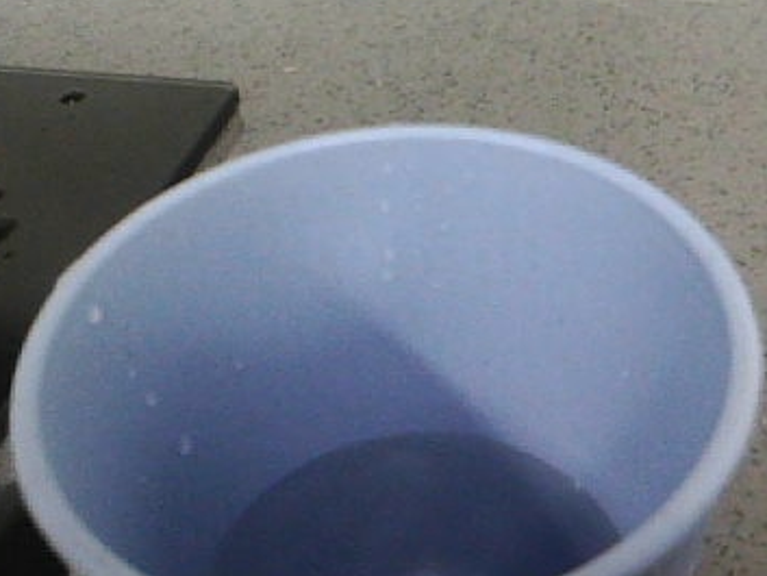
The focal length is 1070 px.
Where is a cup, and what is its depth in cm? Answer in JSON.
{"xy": [335, 290], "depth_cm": 13.1}
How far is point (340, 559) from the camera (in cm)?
13.6
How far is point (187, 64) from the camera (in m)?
0.38
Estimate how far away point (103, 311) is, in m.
0.11
